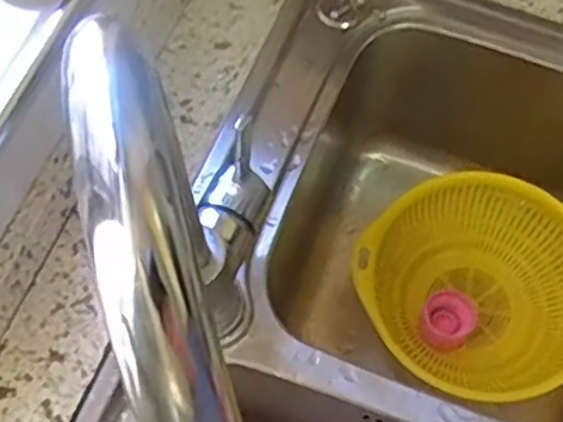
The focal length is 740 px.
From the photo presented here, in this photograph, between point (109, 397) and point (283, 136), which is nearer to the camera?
point (109, 397)

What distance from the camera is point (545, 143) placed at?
0.694 meters

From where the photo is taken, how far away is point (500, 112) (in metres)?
0.696

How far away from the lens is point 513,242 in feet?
2.391

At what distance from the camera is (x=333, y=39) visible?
2.041 feet

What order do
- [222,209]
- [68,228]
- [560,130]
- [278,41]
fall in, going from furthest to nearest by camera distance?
[560,130] → [278,41] → [68,228] → [222,209]

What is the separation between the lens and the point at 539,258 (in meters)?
0.721

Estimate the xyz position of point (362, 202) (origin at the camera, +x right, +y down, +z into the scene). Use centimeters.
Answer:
(8.4, -0.9, 76.9)

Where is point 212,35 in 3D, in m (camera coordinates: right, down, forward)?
(-0.056, -0.143, 0.611)

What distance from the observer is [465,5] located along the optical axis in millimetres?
627

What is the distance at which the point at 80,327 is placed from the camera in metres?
0.515

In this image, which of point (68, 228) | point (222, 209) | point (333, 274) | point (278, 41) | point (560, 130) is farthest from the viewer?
point (333, 274)

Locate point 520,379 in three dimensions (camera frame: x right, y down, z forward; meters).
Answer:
(0.212, 0.150, 0.638)

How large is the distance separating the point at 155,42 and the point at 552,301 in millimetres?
444

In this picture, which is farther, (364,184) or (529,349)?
(364,184)

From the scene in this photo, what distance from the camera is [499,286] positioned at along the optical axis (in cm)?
71.9

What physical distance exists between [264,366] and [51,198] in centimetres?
18.9

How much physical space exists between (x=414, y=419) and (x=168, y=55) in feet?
1.118

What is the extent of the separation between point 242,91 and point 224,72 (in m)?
0.024

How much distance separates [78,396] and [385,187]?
402mm

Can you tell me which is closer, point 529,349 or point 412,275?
point 529,349

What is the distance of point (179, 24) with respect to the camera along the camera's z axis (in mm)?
611

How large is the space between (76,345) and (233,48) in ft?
0.867
